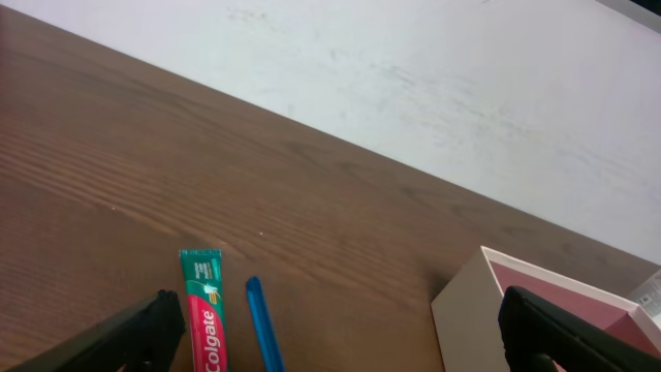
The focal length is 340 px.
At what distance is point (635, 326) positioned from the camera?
329 millimetres

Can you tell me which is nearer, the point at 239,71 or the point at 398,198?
the point at 398,198

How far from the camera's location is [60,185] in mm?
303

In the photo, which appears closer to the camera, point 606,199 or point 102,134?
point 102,134

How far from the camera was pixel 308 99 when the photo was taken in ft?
1.94

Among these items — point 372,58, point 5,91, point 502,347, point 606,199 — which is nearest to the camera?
point 502,347

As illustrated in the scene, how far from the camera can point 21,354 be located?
196 millimetres

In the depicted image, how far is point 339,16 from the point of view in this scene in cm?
52.2

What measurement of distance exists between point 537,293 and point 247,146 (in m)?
0.40

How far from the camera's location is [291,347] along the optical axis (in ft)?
0.87

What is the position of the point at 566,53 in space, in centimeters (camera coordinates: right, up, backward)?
(37.2, 21.4, -52.9)

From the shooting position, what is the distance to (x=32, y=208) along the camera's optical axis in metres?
0.27

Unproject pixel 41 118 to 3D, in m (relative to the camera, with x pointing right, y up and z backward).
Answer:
(-0.320, 0.076, -0.364)

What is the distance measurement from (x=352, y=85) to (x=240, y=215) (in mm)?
324

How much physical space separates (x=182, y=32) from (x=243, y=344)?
0.51 metres

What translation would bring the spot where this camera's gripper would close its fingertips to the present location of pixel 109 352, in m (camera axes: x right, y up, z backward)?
(-0.043, 0.001, 0.029)

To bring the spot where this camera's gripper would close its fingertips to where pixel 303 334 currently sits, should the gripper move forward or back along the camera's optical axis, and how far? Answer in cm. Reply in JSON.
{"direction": "forward", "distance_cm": 18.1}

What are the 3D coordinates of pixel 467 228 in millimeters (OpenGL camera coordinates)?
(214, -67, -536)

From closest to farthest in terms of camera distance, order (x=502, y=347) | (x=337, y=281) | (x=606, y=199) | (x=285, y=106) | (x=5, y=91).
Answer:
(x=502, y=347), (x=337, y=281), (x=5, y=91), (x=285, y=106), (x=606, y=199)

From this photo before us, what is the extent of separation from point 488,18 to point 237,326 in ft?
1.78

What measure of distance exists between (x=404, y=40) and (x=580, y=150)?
387 millimetres

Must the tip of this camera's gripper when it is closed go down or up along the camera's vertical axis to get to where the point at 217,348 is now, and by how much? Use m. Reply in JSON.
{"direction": "down", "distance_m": 0.076}

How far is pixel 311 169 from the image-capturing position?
1.623 ft

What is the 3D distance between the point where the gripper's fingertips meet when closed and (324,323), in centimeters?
21.5

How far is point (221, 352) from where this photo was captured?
0.23 meters

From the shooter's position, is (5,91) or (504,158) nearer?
(5,91)

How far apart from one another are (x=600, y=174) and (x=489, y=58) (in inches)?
12.95
